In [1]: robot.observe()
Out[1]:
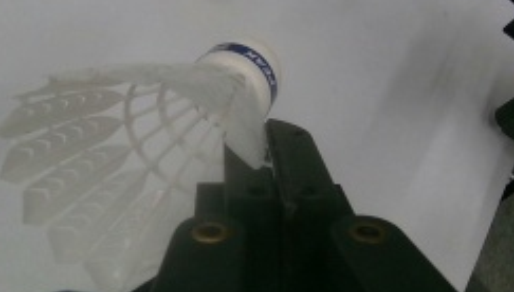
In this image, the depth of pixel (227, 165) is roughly 10 centimeters.
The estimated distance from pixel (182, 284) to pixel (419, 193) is 29 centimeters.
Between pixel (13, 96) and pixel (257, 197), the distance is 20 centimeters.
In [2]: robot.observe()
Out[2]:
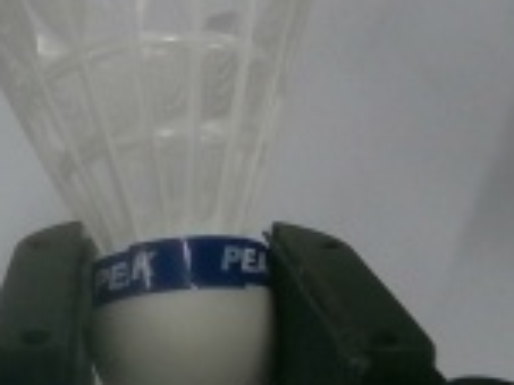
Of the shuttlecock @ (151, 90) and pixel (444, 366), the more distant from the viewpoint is pixel (444, 366).
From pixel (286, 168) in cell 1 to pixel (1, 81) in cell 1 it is 20 centimeters.
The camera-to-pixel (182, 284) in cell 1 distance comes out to 6 centimeters.
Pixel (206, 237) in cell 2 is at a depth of 8 centimeters.
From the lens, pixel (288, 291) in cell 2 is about 9 centimeters away.
